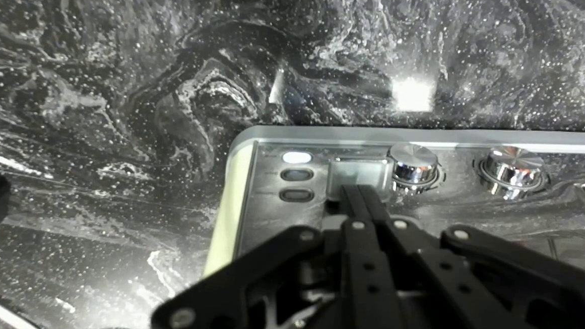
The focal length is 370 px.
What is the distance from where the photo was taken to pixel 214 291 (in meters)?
0.093

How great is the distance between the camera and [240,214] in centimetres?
17.9

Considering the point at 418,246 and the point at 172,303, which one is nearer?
the point at 172,303

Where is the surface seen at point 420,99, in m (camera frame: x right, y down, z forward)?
(0.085, -0.043, 0.247)

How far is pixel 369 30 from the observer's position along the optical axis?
0.732 feet

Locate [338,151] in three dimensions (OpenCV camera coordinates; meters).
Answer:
(0.027, -0.008, 0.221)

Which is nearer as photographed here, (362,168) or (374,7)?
(362,168)

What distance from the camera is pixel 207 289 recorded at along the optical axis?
94mm

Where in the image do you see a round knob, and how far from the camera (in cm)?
(413, 164), 19.9 cm

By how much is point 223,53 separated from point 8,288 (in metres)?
0.326

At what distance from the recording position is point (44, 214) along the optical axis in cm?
30.4

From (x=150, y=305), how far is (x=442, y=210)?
0.990 ft

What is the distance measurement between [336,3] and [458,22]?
73 millimetres

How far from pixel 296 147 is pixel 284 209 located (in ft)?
0.173

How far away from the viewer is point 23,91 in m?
0.246

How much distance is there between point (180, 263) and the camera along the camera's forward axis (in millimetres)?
334

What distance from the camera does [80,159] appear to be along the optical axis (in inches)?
10.82

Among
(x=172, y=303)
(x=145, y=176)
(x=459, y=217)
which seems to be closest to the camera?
(x=172, y=303)
